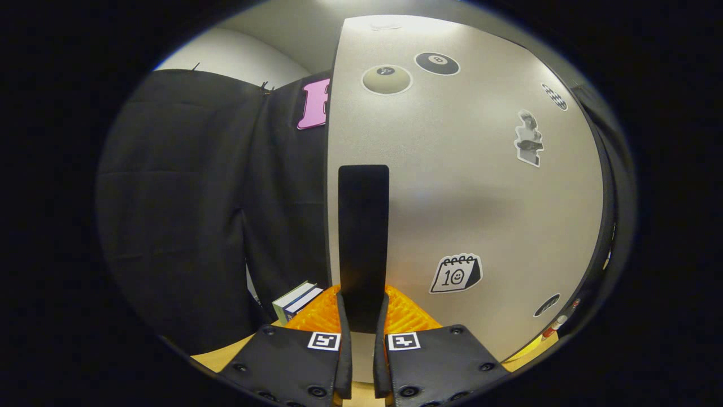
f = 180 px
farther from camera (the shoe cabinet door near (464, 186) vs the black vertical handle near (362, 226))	the shoe cabinet door
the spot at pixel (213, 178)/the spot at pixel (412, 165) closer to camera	the spot at pixel (412, 165)
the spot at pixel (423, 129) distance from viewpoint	14.2 centimeters
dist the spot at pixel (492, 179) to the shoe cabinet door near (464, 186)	2.9 centimeters
